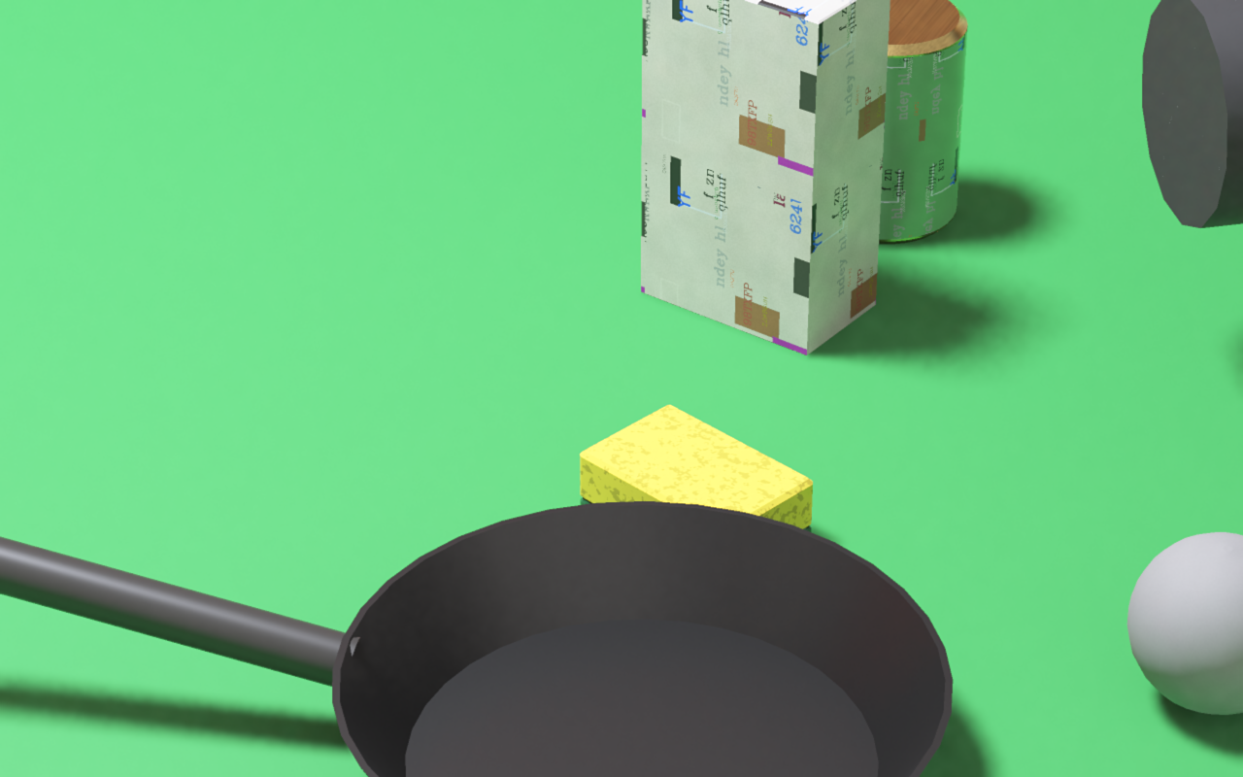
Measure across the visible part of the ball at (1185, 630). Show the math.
Actual span: about 6.7 cm
Endpoints: (1185, 538), (1185, 707)
Apparent span = 707 - 538 = 169 px
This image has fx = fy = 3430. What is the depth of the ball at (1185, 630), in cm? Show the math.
Distance from the camera = focal length * actual span / apparent span = 3430 * 6.7 / 169 = 136.0 cm
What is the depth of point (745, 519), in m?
1.418
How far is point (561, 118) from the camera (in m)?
1.814
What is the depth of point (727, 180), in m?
1.593
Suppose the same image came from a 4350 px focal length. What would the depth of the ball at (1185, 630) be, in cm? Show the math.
Distance from the camera = focal length * actual span / apparent span = 4350 * 6.7 / 169 = 172.5 cm
